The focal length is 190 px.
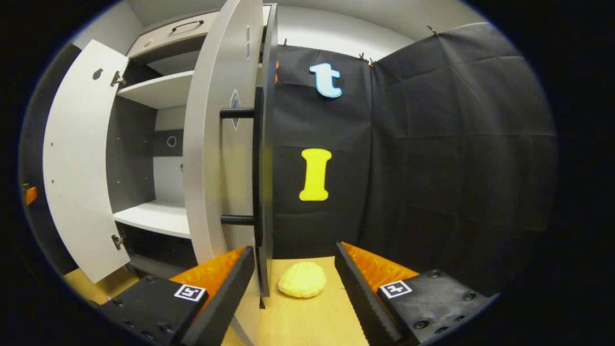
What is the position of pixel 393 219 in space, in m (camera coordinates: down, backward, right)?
(0.298, -0.915, 0.493)

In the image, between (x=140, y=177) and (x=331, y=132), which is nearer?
(x=140, y=177)

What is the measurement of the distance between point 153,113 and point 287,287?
923 mm

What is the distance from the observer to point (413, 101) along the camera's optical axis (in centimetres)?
78.3

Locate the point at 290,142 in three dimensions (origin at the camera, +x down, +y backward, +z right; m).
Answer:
(-0.183, -0.958, -0.088)

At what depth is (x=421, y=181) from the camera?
2.517 ft

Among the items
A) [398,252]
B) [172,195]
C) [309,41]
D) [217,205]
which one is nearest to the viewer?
[217,205]

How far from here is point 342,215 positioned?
108.4cm

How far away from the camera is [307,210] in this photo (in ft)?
3.33

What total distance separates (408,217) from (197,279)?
0.98 metres

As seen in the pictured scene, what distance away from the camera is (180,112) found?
521 mm

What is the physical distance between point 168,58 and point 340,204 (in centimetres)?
118.3

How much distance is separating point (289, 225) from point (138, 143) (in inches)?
34.91

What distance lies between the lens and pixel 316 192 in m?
1.02

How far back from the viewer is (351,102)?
1042 millimetres

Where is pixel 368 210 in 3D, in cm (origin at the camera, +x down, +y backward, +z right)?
(27.2, -110.0, 39.5)

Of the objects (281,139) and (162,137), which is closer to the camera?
(162,137)

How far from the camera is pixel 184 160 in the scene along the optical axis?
99 mm

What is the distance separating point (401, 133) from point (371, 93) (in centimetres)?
42.6

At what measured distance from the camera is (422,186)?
758 mm

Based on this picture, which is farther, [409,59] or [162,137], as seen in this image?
[409,59]

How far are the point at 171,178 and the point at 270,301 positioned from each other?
64.5cm

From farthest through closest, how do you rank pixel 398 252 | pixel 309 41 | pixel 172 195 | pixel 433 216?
pixel 309 41 > pixel 398 252 > pixel 433 216 > pixel 172 195
